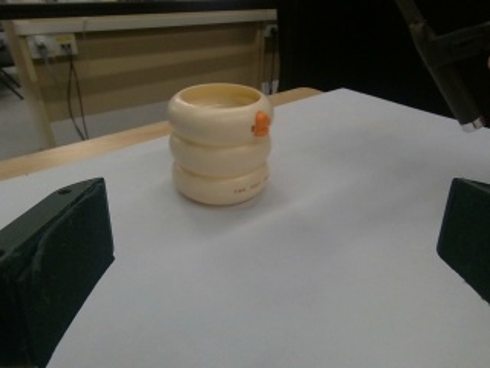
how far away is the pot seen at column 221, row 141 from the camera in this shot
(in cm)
Estimated at 29.2 cm.
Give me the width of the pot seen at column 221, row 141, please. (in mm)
Probably around 95 mm.
